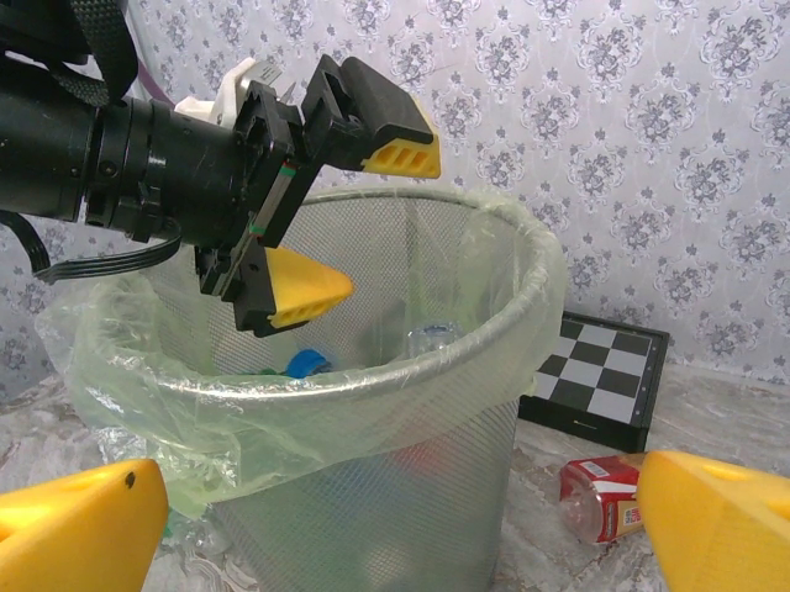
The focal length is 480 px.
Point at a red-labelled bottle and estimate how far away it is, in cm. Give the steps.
Location: (606, 495)
Edges: (600, 458), (600, 543)
Span in pixels = 543 − 458 = 85 px
True span ≈ 6.7 cm
Depth = focal length × true span / span in pixels = 480 × 6.7 / 85 = 37.8 cm
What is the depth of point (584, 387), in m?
0.525
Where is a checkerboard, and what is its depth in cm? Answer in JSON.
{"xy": [606, 375], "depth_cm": 53.9}
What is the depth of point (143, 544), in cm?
8.7
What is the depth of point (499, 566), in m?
0.404
